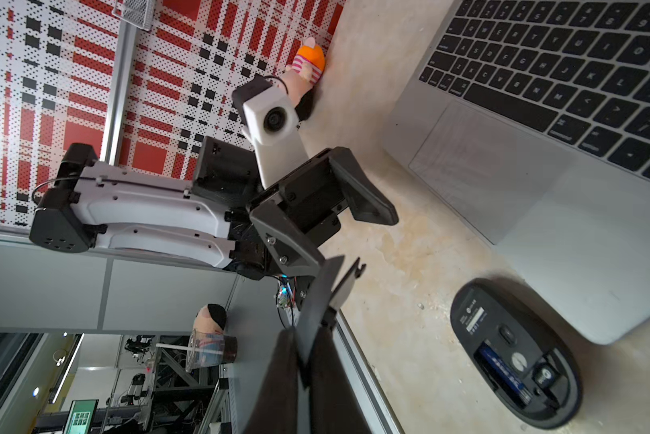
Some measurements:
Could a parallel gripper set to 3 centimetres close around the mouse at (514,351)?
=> no
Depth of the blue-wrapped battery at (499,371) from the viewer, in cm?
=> 19.6
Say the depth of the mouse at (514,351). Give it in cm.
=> 18.4
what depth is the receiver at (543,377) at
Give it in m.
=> 0.167
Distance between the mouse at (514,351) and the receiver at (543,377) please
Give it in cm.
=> 1.8
